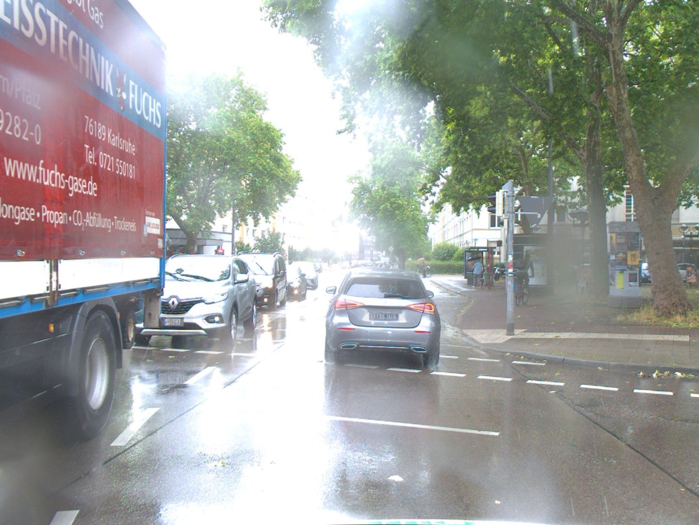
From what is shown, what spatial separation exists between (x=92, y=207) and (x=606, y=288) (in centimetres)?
2407

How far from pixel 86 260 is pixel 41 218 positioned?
1007 millimetres

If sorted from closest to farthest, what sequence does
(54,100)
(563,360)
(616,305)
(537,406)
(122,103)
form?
(54,100) → (122,103) → (537,406) → (563,360) → (616,305)

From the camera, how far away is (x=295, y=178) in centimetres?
6010

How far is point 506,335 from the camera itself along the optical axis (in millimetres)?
16214

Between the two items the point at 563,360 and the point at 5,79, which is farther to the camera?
the point at 563,360

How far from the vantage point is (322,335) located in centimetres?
1002

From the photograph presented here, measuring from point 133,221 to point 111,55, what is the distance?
1.50 m

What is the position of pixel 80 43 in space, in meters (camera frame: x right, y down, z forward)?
(-2.06, -1.60, 5.50)

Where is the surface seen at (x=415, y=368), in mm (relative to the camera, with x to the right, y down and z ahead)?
(943, 1437, 10034)

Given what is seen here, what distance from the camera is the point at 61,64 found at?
5.11 m

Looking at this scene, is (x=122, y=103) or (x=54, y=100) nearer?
(x=54, y=100)

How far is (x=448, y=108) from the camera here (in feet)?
114

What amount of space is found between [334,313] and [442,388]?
1861 mm

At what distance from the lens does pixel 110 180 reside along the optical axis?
6.24 m

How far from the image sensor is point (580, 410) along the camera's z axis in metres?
7.66

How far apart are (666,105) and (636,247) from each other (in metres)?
8.19

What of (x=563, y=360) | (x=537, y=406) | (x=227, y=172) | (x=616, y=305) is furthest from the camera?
(x=227, y=172)

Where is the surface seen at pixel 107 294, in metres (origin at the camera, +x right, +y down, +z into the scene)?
(-2.08, 0.26, 6.16)

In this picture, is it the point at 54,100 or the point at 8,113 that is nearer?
the point at 8,113

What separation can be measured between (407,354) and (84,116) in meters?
5.92

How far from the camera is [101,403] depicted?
6.39 meters

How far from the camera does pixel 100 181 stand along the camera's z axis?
19.7 feet
